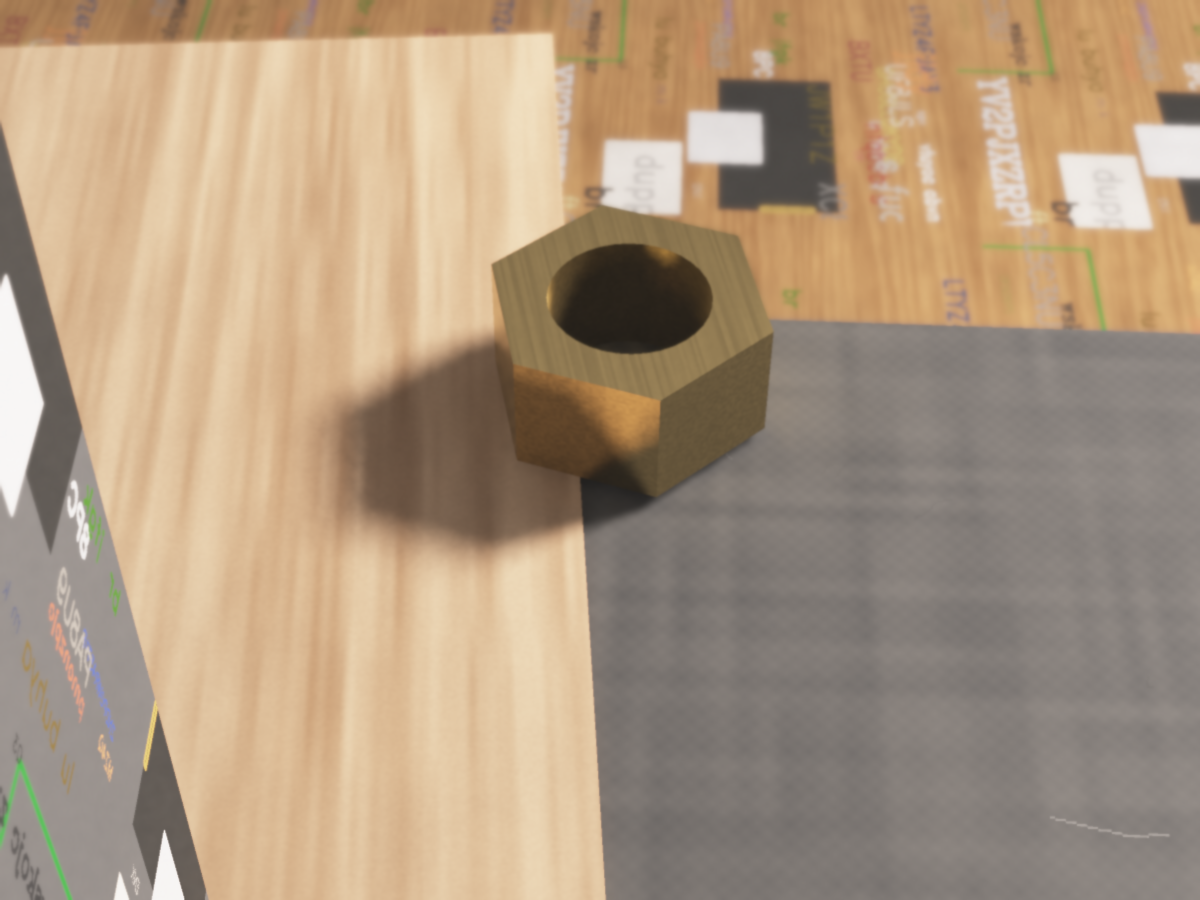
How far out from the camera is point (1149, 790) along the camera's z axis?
25.4cm

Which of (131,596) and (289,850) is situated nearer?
(289,850)

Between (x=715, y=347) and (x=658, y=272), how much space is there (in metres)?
0.024

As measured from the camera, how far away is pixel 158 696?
0.860 feet

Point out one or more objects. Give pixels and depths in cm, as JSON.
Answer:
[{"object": "nut", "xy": [630, 397], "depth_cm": 27.4}]

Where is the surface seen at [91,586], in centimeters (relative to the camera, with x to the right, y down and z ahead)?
(-4.4, 1.2, 16.9)

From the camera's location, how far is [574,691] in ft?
0.863

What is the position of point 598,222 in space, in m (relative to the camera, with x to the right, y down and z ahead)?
(0.000, -0.035, 0.300)

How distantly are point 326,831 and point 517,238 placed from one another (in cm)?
11.9

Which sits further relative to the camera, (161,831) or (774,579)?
(774,579)

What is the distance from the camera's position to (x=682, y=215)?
129.6cm

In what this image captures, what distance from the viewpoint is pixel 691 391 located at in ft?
0.909

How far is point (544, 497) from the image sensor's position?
0.288 meters

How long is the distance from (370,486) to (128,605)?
0.107 metres

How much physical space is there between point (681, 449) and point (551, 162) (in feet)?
0.264

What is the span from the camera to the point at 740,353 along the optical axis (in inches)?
11.03

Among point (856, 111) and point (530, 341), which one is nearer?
point (530, 341)

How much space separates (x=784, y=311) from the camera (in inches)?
48.45
